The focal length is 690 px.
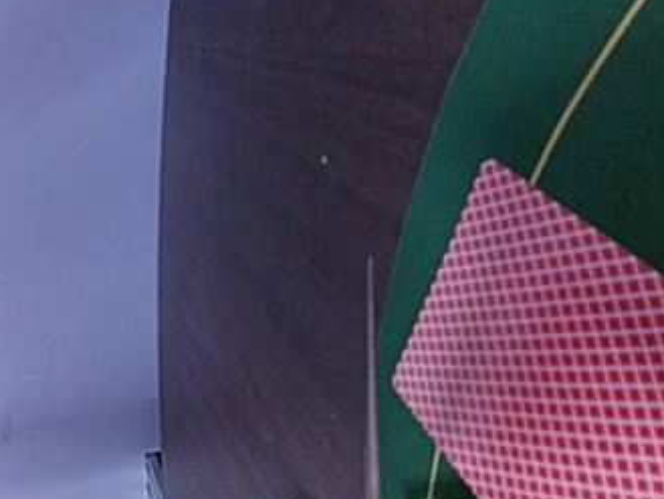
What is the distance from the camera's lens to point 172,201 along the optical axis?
1.490ft

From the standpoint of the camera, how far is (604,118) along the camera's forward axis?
11.6cm

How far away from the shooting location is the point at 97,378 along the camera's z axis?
1.987ft

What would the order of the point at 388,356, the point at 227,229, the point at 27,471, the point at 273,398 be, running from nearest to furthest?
the point at 388,356, the point at 273,398, the point at 227,229, the point at 27,471

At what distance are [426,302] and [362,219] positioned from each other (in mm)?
55

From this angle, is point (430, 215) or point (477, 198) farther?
point (430, 215)

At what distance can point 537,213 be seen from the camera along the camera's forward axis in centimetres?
13.3

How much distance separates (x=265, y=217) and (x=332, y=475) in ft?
0.36

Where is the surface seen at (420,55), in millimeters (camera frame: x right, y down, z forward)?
(23, -51, 174)

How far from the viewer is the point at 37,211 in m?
0.52

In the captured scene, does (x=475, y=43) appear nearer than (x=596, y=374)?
No

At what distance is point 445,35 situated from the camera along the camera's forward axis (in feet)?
0.54

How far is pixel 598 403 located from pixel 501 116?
2.53 inches

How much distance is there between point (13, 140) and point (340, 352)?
37.3cm

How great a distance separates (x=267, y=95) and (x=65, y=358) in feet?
1.33

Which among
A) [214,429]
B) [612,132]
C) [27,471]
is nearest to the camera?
[612,132]

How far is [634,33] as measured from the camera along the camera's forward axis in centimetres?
10.8

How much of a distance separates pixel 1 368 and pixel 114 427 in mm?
128

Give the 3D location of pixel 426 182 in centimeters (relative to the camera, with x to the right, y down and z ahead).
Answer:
(2.4, -1.7, 17.3)

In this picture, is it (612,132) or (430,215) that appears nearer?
(612,132)

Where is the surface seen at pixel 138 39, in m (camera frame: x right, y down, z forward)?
(-0.146, -0.155, 0.483)

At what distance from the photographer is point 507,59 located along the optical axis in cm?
13.9

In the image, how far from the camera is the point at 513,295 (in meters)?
0.14
